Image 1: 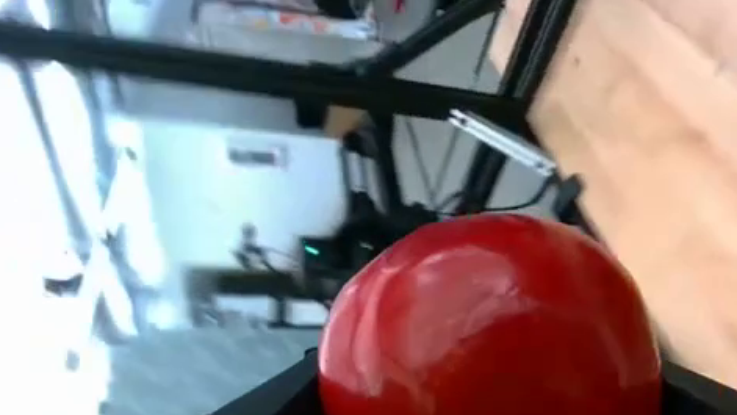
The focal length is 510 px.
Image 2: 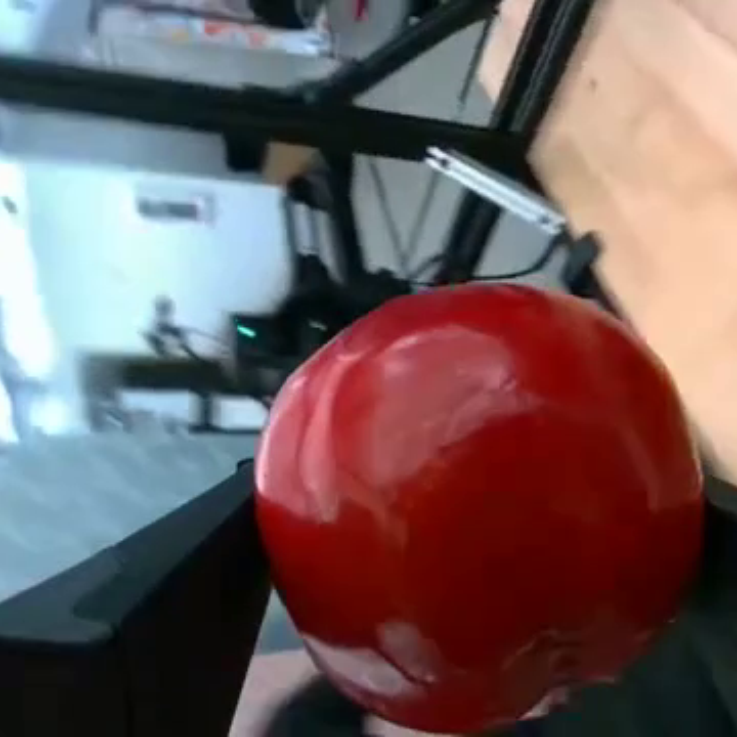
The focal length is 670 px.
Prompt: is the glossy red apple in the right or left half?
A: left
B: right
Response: B

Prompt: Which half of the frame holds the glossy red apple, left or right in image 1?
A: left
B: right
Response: B

